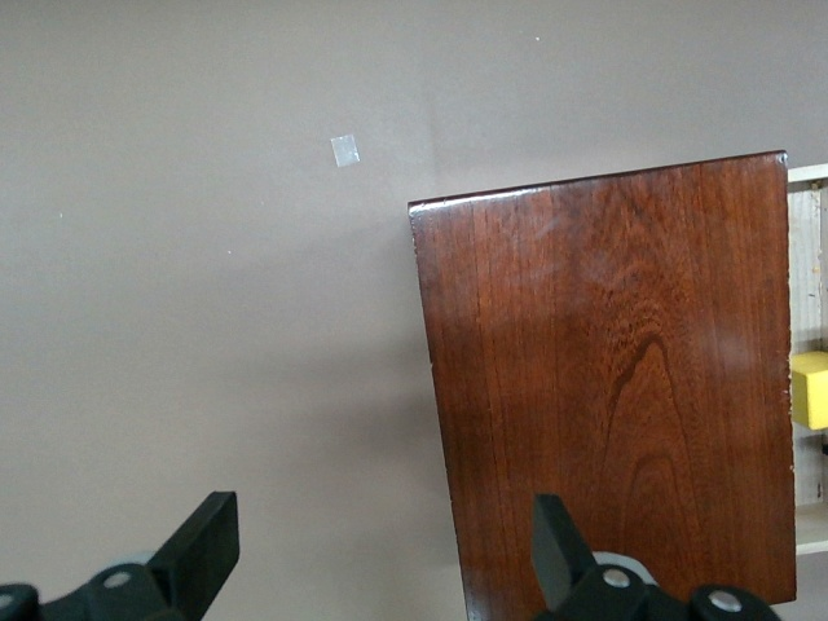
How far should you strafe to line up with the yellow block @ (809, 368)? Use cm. 33.3 centimeters to the right
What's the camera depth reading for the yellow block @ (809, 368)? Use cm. 41.1 centimeters
